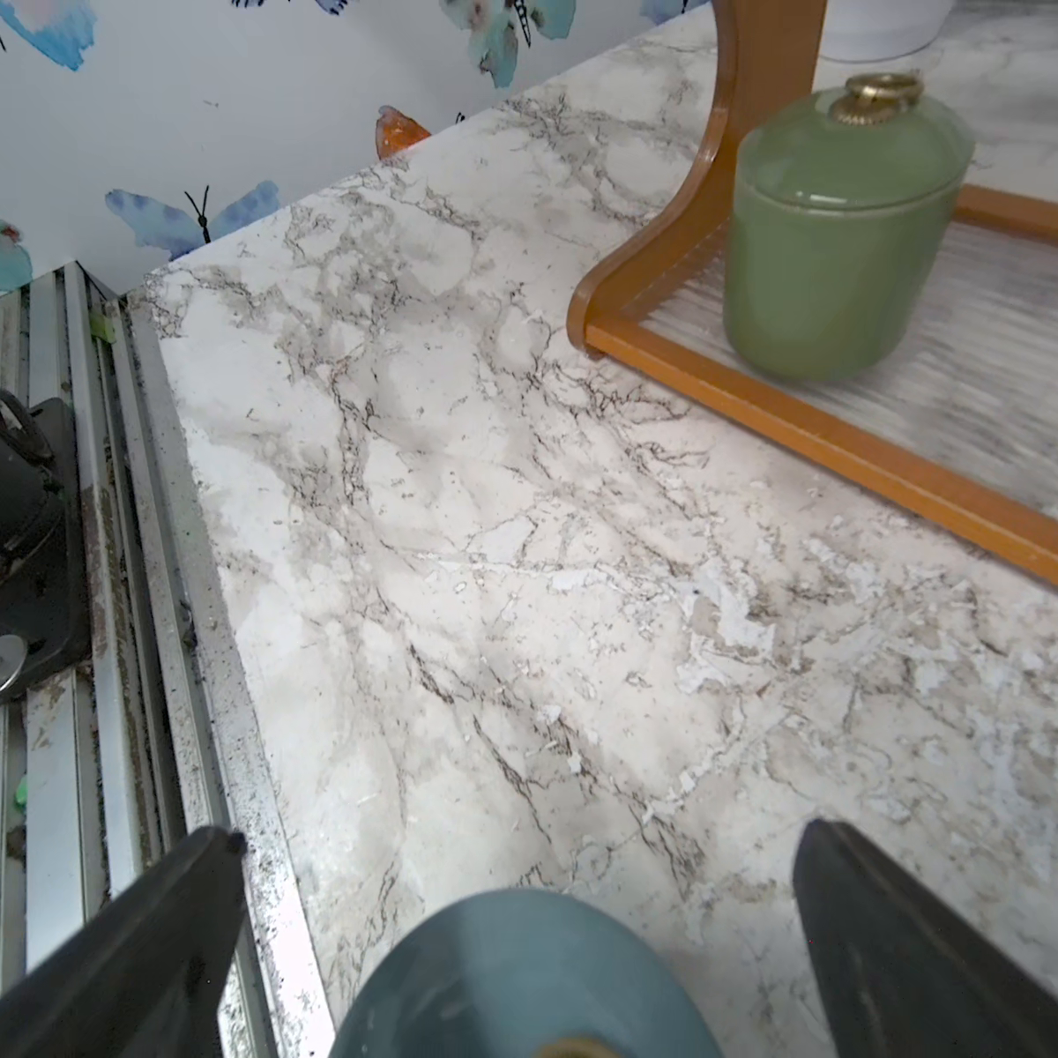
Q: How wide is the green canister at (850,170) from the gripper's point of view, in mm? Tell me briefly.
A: Edge to edge, the green canister at (850,170) spans 72 mm.
